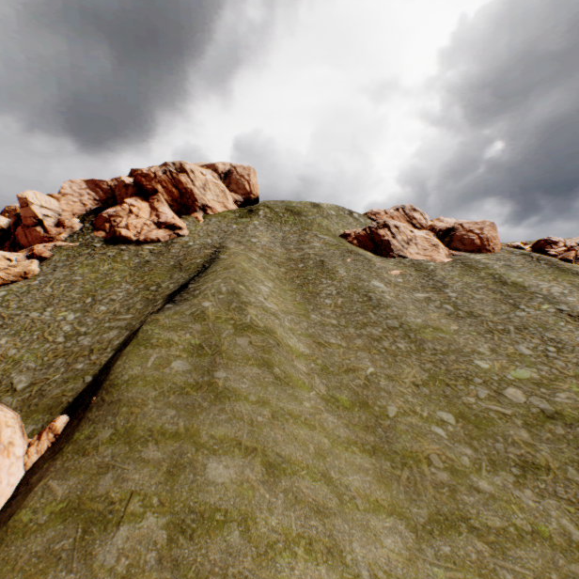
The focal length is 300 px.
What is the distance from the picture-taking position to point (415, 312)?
3068 centimetres

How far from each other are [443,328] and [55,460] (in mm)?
29303

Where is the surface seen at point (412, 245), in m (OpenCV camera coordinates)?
(20.06, -7.19, 48.90)

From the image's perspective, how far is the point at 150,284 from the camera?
37.6 meters

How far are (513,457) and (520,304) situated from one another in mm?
20083

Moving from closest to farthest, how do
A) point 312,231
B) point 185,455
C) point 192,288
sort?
point 185,455 → point 192,288 → point 312,231

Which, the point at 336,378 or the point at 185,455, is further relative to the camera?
the point at 336,378

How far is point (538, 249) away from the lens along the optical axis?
48325 mm

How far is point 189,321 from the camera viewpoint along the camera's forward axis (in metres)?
22.3

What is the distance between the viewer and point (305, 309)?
3047 centimetres

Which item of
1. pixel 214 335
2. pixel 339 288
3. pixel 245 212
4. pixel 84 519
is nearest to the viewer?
pixel 84 519

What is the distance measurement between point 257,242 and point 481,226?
121 ft

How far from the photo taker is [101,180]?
191 feet

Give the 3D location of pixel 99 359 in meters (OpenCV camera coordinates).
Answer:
(-15.95, 5.85, 25.43)

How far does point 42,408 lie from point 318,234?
4459 cm

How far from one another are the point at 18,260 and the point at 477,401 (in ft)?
185

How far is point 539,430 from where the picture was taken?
59.1 feet

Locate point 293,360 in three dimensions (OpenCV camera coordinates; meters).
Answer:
(0.31, 5.11, 21.74)

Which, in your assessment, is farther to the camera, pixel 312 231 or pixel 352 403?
pixel 312 231

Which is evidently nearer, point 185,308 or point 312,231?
point 185,308

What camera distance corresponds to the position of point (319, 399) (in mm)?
19047

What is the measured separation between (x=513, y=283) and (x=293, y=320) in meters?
27.8

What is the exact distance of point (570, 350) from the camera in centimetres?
2418
